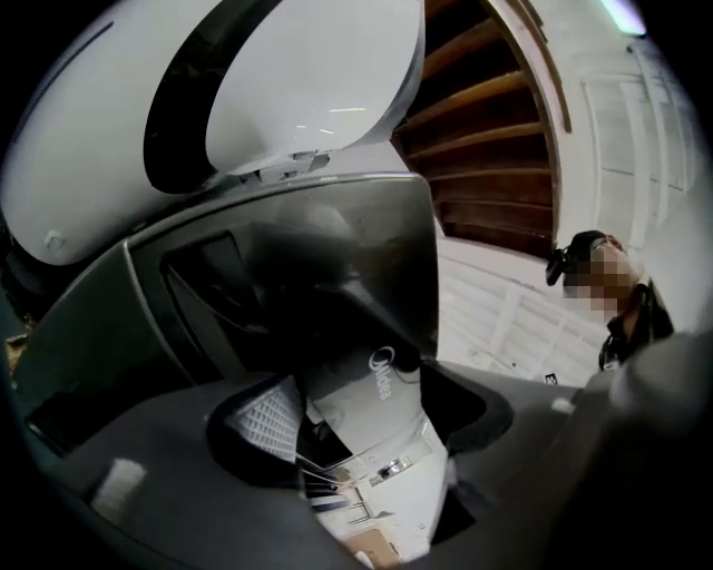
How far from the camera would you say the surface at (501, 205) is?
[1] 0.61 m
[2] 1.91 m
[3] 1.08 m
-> 3
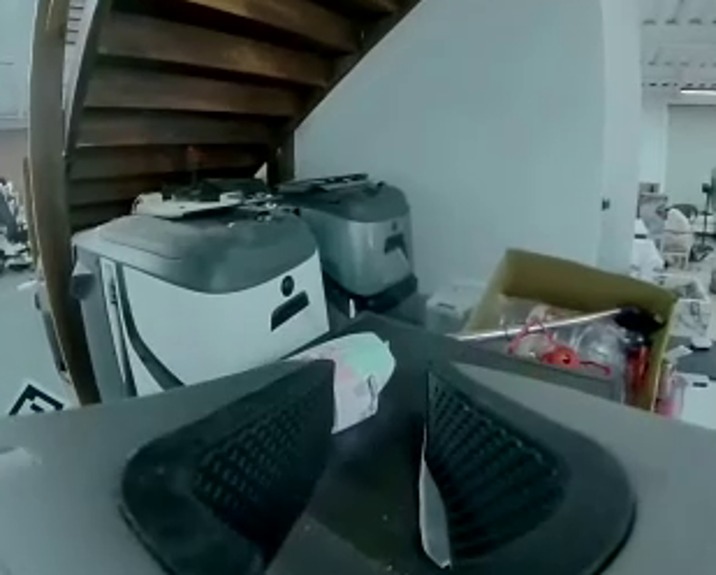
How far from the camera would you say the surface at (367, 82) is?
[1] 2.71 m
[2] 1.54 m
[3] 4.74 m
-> 2
